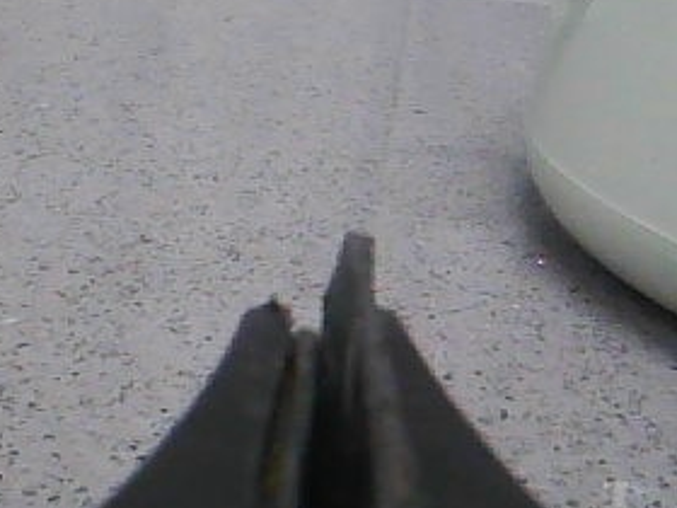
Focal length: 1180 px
- What's the depth to point x=629, y=56? A rough figure will do.
- About 34 centimetres.
- Distance from camera: which is greater, point x=670, y=458 or point x=35, y=73?
- Point x=35, y=73.
- Which of these is closer to the viewer: point x=226, y=201 or point x=131, y=436?
- Point x=131, y=436.
- I need the actual distance from point x=35, y=73 to point x=73, y=453, not the on-screen one. A rough figure will do.
- About 27 centimetres.
- What depth does the camera see point x=73, y=453 at? A rough figure will do.
- About 27 centimetres.
